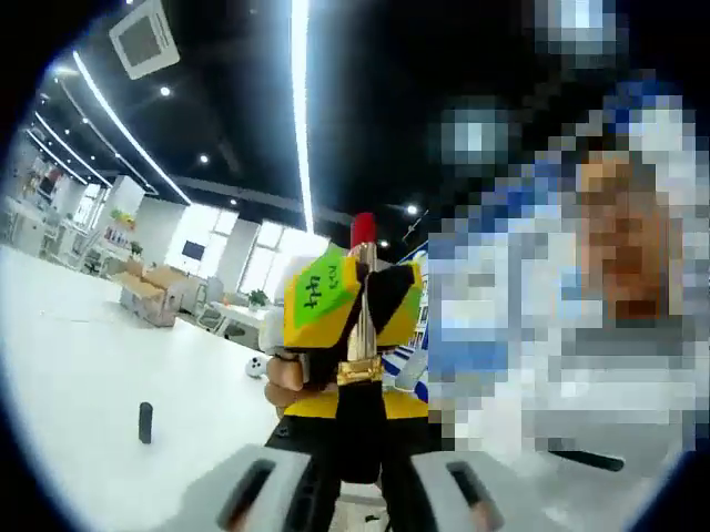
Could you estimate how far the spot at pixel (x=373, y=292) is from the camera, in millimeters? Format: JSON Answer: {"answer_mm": 117}
